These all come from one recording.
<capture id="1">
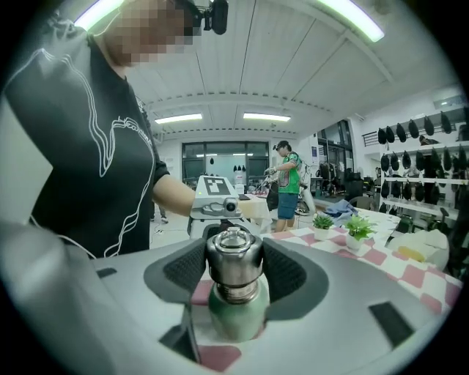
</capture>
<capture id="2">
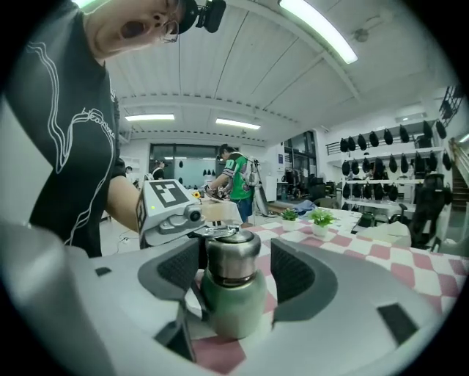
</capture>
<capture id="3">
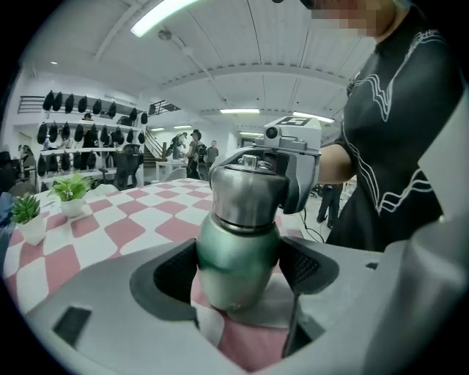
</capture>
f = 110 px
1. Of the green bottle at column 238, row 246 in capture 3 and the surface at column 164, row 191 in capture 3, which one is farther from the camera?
The surface at column 164, row 191 in capture 3.
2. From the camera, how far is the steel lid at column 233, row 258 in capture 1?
0.07 metres.
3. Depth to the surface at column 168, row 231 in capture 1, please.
2.03 metres.
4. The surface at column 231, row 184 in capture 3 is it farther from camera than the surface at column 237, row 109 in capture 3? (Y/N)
N.
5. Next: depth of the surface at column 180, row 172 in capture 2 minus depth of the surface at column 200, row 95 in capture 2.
2.00 metres.
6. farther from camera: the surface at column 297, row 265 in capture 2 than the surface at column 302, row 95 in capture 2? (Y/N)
N.
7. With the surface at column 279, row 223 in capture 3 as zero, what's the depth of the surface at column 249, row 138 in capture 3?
4.47 metres.
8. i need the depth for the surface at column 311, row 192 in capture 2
2.34 metres.
